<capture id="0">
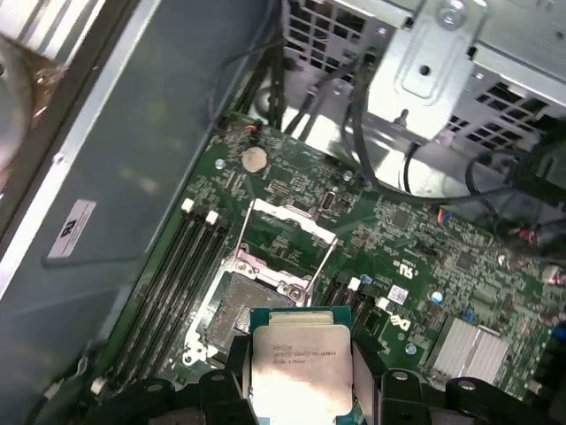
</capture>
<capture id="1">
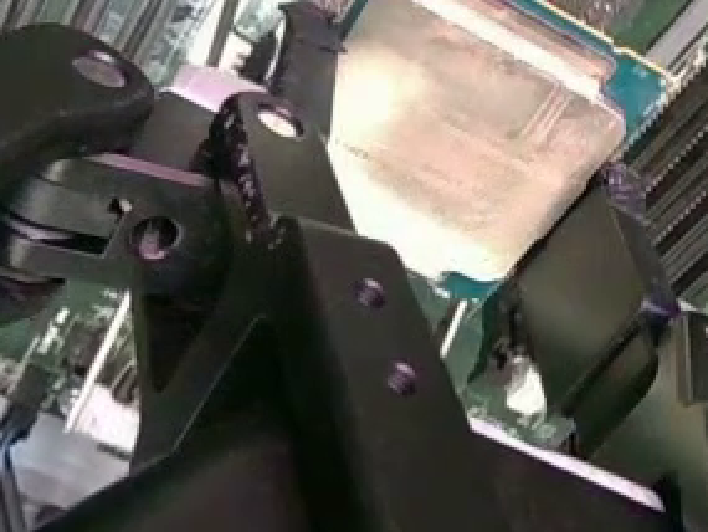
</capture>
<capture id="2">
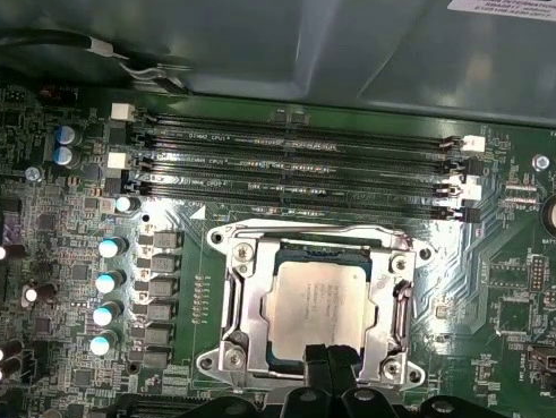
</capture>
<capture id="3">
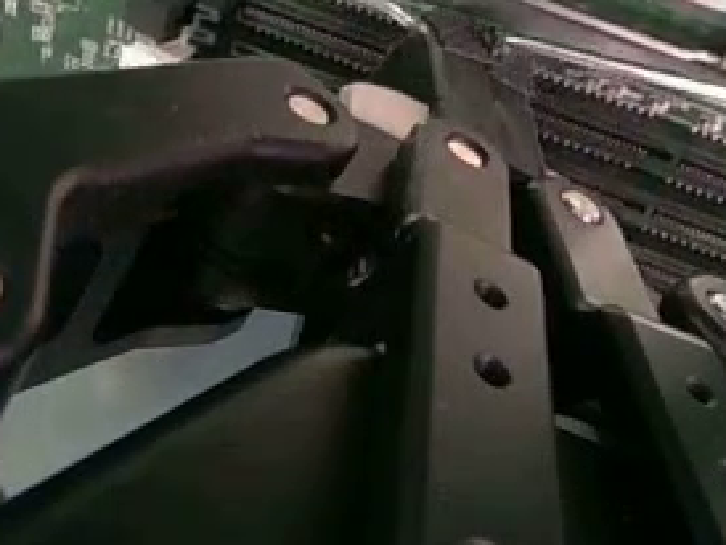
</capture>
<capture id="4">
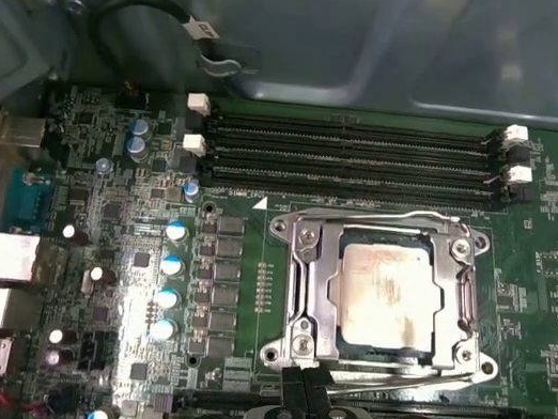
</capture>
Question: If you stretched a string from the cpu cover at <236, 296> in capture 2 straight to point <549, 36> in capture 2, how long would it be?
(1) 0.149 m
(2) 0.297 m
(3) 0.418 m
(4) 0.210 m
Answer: (1)

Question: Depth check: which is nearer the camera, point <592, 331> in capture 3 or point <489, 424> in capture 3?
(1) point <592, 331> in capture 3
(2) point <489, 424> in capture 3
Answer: (2)

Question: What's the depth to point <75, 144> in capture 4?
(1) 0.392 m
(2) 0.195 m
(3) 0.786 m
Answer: (2)

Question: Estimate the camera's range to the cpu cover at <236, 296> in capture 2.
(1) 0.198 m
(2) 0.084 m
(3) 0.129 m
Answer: (1)

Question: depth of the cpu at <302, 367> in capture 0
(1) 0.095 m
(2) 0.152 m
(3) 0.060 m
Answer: (2)

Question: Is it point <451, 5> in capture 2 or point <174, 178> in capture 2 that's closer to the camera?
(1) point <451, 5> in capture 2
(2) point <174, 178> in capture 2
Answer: (1)

